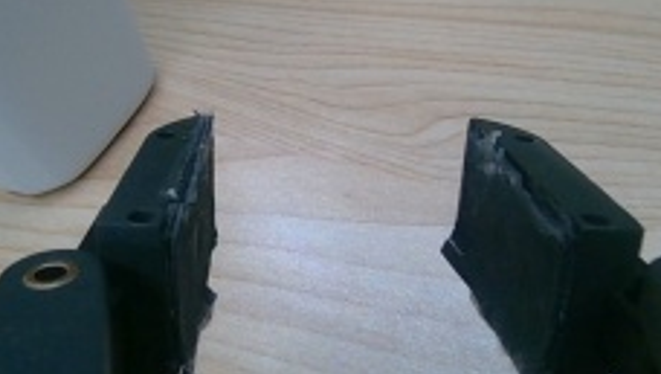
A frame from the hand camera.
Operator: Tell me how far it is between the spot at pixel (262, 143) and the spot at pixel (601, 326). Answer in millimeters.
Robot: 137 millimeters
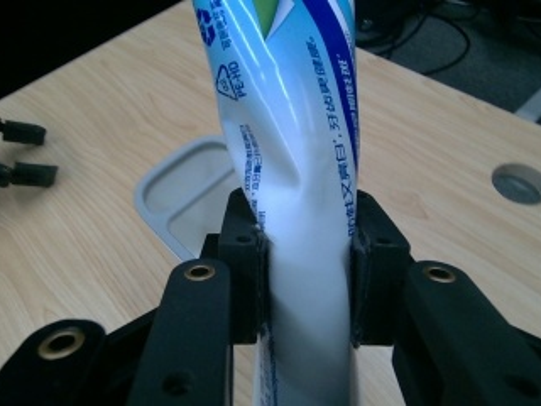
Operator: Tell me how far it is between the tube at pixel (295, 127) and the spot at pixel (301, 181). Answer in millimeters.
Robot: 12 millimeters
